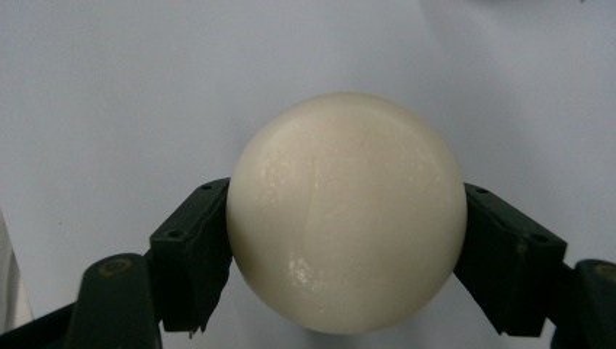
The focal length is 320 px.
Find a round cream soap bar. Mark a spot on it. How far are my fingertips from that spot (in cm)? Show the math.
Where the fingertips would meet: at (332, 192), depth: about 11.2 cm
Round cream soap bar: at (347, 201), depth: about 7.4 cm
Forward = object depth - fingertip depth = 7.4 - 11.2 = -3.8 cm
Right of the fingertips: about 0.1 cm
Down from the fingertips: about 0.0 cm
Total distance = sqrt(forward^2 + right^2 + down^2) = sqrt((-3.8)^2 + 0.1^2 + 0.0^2) = 3.8 cm
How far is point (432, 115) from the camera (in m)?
0.133
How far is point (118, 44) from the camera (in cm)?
13.9
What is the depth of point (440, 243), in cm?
7.6
